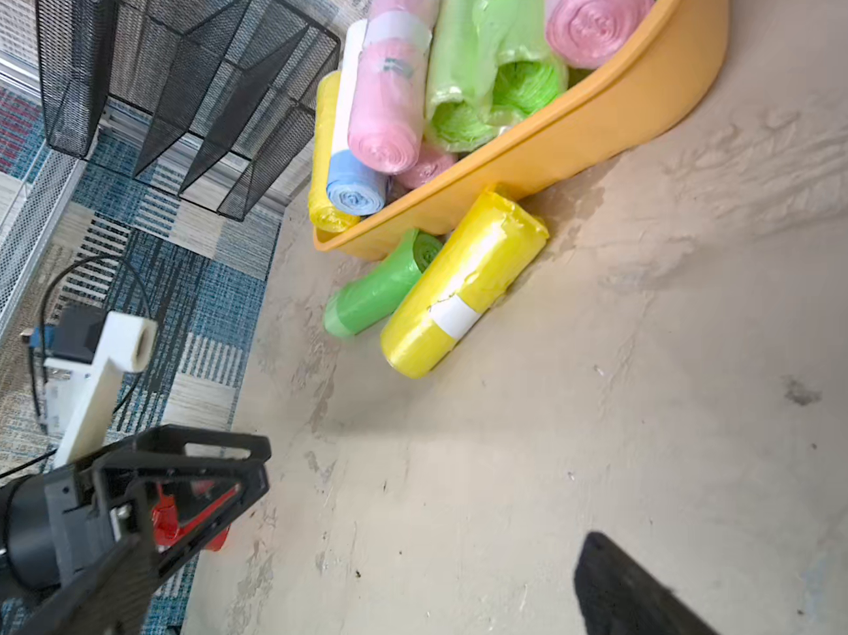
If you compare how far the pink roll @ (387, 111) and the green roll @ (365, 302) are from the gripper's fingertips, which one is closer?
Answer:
the pink roll
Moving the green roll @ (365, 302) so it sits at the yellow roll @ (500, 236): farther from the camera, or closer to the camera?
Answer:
closer
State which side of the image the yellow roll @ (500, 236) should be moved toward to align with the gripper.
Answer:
left
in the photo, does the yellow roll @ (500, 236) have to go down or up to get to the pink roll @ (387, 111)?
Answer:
up
